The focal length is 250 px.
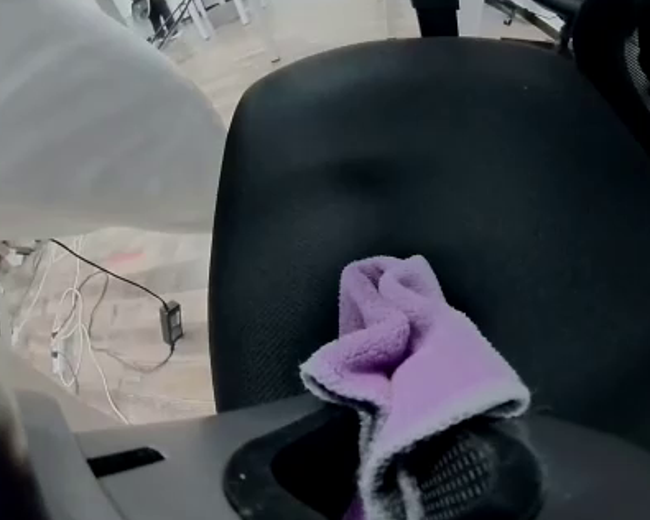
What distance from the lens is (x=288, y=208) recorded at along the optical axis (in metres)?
0.172

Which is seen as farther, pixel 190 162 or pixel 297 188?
pixel 190 162

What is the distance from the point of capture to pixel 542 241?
0.113 metres

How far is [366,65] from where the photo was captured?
0.201m

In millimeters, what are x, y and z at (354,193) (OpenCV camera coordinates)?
(18, -43, 159)

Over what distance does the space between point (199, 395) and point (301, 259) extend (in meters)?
0.650

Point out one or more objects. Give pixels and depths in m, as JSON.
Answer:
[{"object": "cloth", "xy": [423, 356], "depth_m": 0.084}, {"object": "seat", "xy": [529, 158], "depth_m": 0.135}]

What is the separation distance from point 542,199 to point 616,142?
148 millimetres

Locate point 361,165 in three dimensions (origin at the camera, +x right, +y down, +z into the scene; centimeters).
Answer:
(2.3, -6.6, 16.6)

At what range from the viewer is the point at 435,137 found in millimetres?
158

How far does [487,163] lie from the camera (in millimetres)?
141

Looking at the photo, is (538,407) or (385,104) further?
(385,104)

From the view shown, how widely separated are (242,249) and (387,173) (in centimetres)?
11.0

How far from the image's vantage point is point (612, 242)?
9.6 cm

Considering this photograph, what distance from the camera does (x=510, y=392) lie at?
55mm

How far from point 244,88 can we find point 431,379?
1626 mm

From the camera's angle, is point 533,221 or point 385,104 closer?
point 533,221

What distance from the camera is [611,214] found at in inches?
4.02
